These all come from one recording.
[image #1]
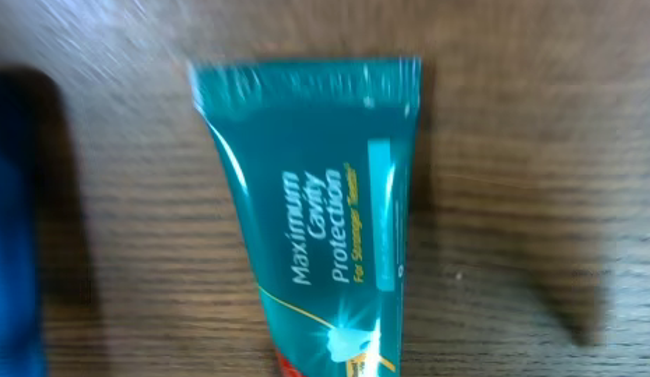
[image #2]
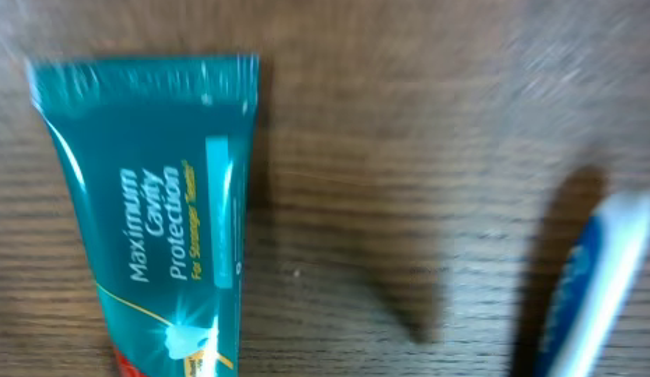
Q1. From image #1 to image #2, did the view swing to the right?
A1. yes

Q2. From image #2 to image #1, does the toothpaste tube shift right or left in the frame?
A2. right

